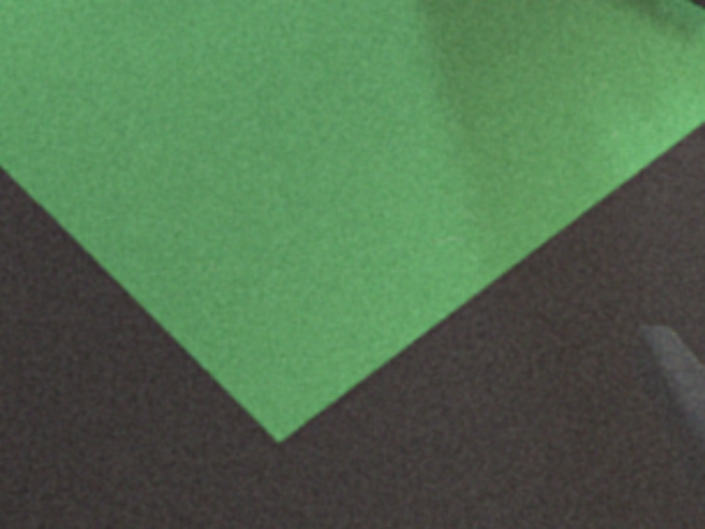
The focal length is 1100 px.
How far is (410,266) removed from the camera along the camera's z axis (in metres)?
0.450

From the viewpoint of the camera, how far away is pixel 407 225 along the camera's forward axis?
1.453ft

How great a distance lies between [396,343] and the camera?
46.4 cm

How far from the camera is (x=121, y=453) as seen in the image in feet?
1.579

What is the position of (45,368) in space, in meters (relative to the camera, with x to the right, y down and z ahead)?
(-0.129, 0.044, 0.464)

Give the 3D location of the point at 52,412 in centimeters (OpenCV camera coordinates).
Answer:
(-12.8, 6.3, 47.2)

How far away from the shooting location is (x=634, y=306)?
461mm

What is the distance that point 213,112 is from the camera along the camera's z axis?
16.59 inches

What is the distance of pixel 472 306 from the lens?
458mm

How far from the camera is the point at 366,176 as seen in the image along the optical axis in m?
0.434

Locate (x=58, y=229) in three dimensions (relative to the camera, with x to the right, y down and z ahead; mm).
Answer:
(-118, -14, 439)

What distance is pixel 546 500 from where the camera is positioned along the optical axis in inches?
19.57
